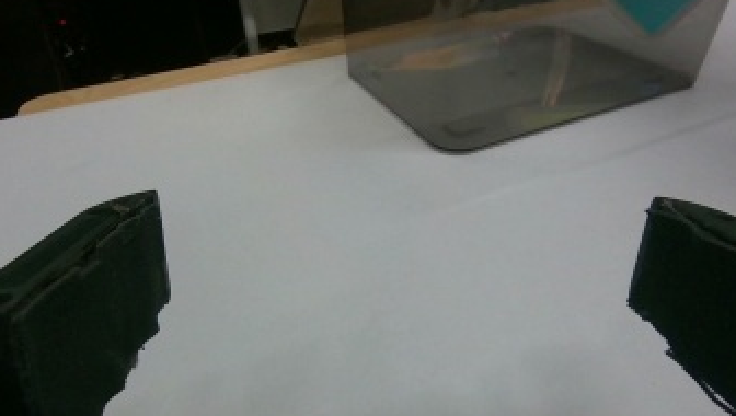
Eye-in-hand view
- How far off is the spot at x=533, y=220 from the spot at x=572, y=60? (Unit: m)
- roughly 0.112m
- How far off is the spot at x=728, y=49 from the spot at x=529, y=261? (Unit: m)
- roughly 0.340m
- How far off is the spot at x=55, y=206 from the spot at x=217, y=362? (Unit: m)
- roughly 0.160m
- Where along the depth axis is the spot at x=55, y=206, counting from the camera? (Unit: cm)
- roughly 26.7cm
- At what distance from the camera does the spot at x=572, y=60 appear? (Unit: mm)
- roughly 286mm
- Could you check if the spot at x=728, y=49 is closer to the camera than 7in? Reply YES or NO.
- NO
